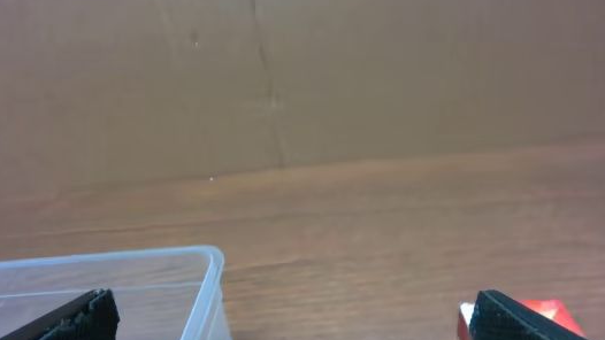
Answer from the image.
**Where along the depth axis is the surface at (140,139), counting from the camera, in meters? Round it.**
0.64 meters

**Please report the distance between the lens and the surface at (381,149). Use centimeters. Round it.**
62 centimeters

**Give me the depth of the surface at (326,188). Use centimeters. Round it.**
55 centimeters

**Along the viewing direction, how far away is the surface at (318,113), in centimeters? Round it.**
60 centimeters

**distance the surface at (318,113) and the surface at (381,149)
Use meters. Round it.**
0.12 meters

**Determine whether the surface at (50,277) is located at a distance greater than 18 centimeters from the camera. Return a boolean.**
true

